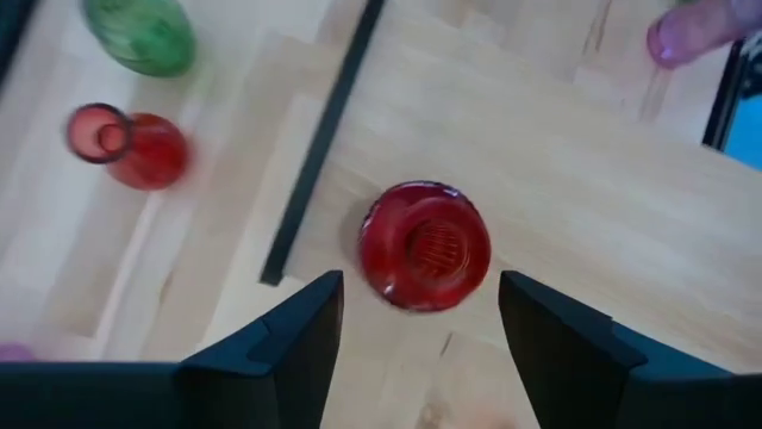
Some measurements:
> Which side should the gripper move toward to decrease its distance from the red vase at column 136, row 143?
left
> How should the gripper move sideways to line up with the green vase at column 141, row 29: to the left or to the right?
left
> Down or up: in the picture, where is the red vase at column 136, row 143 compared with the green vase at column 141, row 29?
down
